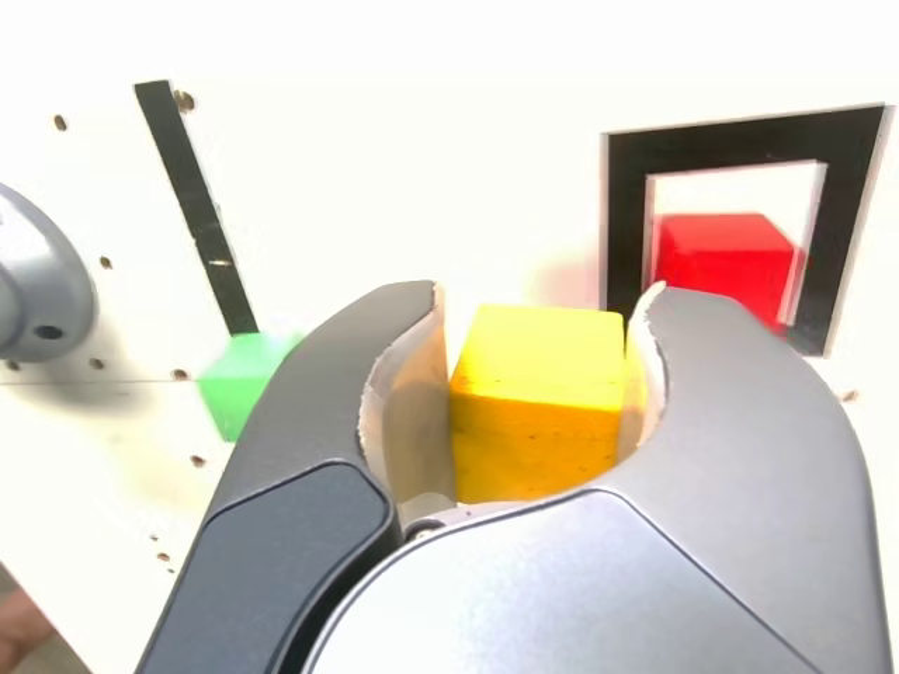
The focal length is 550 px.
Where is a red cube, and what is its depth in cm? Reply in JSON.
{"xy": [735, 256], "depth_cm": 18.4}
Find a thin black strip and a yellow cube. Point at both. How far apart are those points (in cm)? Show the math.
Thin black strip: pixel (155, 94), depth ≈ 22.7 cm
Yellow cube: pixel (538, 378), depth ≈ 12.1 cm
Difference in the image plane ≈ 18.0 cm
Depth difference = 22.7 - 12.1 = 10.6 cm
Straight-line distance = sqrt(difference in the image plane^2 + depth difference^2) = sqrt(18.0^2 + 10.6^2) = 20.9 cm
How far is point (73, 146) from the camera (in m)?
0.24
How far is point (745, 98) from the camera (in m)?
0.20
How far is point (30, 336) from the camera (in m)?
0.28
